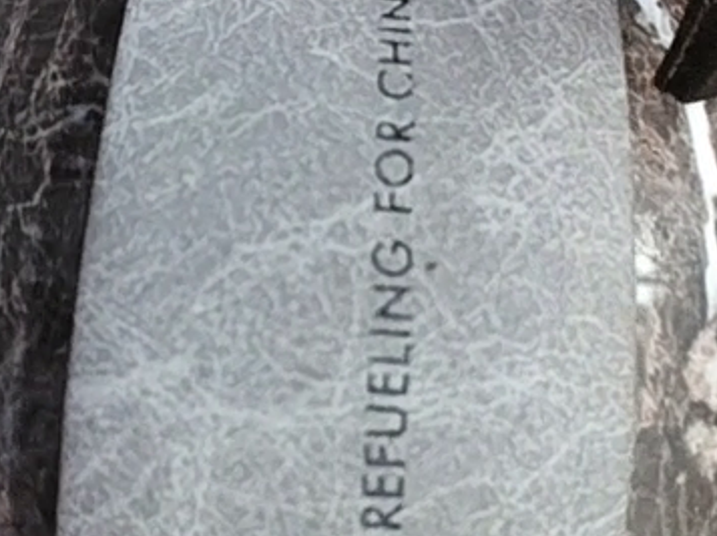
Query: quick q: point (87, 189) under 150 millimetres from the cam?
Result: yes
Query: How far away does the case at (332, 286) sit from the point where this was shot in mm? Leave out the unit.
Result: 72
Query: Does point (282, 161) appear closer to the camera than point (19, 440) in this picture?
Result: yes
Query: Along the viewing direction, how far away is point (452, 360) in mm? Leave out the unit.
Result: 72
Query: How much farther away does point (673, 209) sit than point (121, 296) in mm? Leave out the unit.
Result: 50
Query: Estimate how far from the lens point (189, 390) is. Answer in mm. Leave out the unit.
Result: 69
